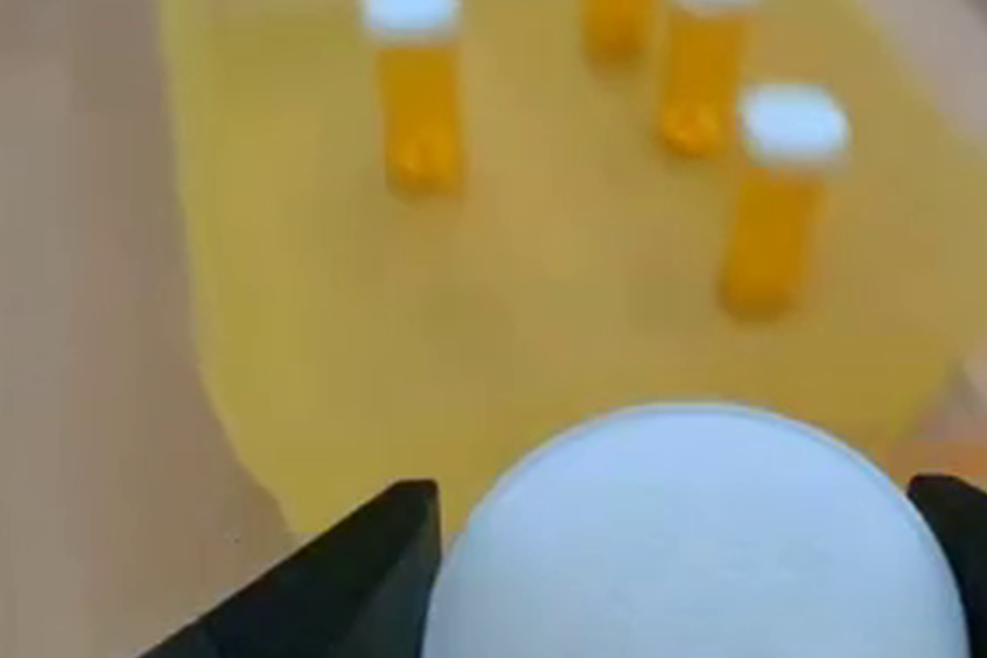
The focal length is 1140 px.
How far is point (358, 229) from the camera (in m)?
0.342
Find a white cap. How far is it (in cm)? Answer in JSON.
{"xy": [407, 1], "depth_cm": 30.9}
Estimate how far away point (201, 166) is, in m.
0.359
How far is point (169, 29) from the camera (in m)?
0.405
